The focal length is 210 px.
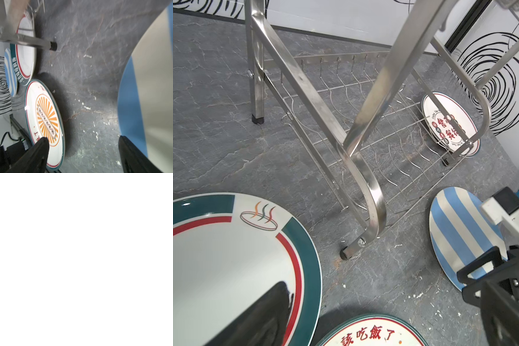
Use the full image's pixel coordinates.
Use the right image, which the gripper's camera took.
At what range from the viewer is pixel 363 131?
154 mm

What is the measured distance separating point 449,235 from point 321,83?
0.374 m

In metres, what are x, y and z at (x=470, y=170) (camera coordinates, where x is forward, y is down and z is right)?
(0.473, -0.007, 0.319)

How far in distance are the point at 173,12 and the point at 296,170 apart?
0.312 metres

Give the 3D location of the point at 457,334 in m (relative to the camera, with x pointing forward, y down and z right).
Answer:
(0.284, 0.230, 0.169)

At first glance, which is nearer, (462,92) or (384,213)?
(384,213)

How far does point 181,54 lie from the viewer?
352 millimetres

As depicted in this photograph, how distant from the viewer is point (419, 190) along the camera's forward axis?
38.6cm

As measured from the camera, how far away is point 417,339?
0.247 metres

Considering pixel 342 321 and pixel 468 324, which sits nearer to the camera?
pixel 342 321

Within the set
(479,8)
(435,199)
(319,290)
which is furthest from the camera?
(479,8)

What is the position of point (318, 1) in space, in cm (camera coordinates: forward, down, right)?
(47.2, -35.4, -5.6)

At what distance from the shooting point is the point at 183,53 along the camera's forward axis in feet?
1.161

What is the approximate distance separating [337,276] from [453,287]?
0.659ft

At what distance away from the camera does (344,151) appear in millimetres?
179

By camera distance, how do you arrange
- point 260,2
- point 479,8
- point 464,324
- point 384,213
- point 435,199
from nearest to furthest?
1. point 384,213
2. point 260,2
3. point 464,324
4. point 435,199
5. point 479,8

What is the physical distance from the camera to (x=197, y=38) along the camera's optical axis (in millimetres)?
373

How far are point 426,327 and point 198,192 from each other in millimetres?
337

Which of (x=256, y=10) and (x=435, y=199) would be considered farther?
(x=435, y=199)

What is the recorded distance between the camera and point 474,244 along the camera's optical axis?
0.370 m

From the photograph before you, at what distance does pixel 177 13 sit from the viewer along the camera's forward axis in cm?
38.4

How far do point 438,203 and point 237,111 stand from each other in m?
0.368

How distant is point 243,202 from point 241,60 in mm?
245
